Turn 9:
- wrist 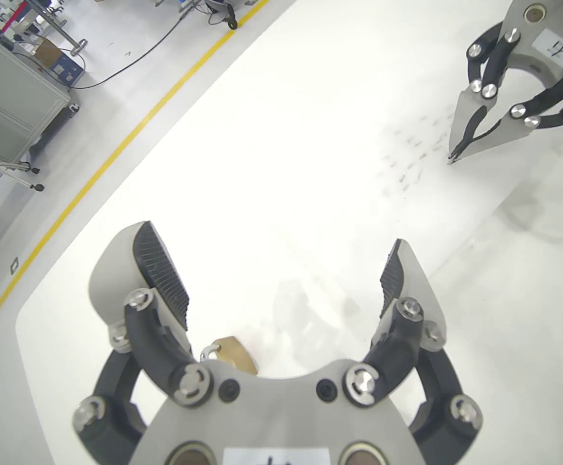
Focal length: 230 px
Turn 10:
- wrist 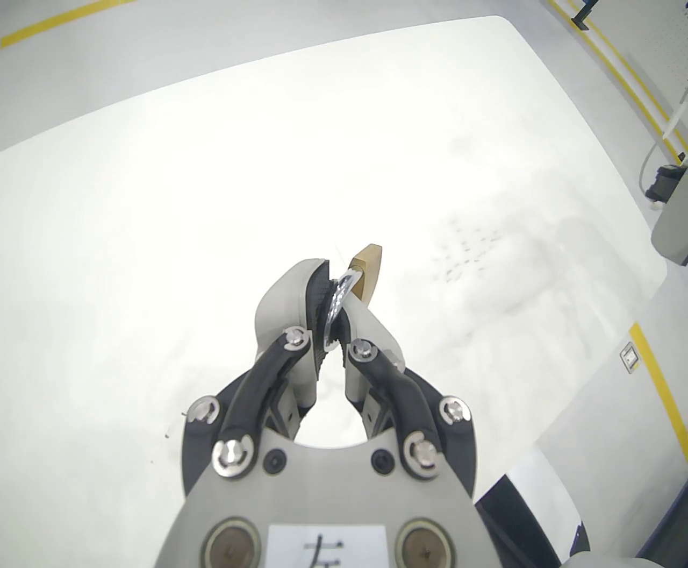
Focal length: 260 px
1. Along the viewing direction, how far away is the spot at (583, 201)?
15.4 inches
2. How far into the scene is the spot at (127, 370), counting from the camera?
9.0 inches
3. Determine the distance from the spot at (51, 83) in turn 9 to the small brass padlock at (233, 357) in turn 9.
131.6 inches
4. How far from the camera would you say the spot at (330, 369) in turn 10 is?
10.6 inches
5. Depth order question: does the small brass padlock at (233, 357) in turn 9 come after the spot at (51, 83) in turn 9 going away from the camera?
no
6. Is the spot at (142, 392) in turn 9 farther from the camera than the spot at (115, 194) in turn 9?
no
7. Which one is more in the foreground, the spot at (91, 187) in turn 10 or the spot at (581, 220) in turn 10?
the spot at (91, 187) in turn 10
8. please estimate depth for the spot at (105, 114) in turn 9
80.5 inches
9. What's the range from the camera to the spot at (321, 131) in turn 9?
11.3 inches
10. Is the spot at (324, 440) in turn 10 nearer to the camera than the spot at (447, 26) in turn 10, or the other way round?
the spot at (324, 440) in turn 10
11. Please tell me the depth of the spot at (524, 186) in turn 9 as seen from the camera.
7.9 inches
